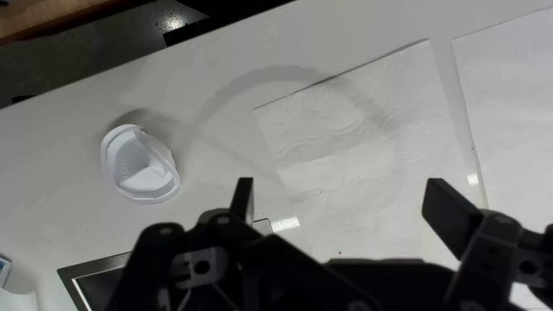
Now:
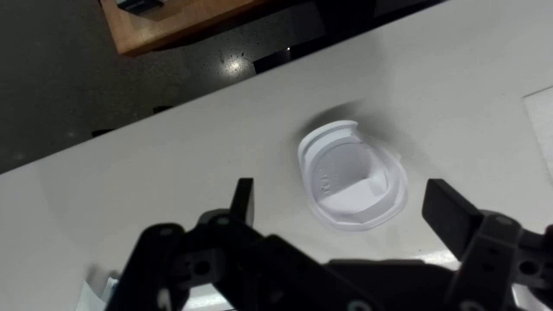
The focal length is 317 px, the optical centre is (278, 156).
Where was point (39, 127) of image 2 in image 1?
out of view
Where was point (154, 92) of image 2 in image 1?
[66, 60]
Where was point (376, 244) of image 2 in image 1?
[169, 212]
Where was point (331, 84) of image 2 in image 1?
[122, 94]
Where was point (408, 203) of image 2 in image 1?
[186, 183]
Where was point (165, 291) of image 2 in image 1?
on the gripper
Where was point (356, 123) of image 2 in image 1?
[138, 126]
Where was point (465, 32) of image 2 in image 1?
[209, 62]
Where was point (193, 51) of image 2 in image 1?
[105, 18]
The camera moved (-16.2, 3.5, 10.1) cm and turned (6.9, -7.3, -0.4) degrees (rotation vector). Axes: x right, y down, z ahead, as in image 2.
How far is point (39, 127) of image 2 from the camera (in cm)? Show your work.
Same point in image 1: out of view, so can't triangulate
Depth by eye ≈ 145.0 cm
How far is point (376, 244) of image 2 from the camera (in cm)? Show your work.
Same point in image 1: (169, 212)
Lens distortion: small
Corrected for the turn = (169, 212) rotated by (-6.9, 7.3, 0.4) degrees = (210, 249)
Disparity in x = 210 − 376 = -166 px
Pixels from centre = 210 − 278 = -68 px
Depth = (focal length × move right − pixels from centre × move ahead) ÷ disparity = (317 × (-16.2) − (-68) × 10.1) ÷ (-166) = (-5135.4 − (-686.8)) ÷ (-166) = -4448.6 ÷ (-166) = 26.8 cm
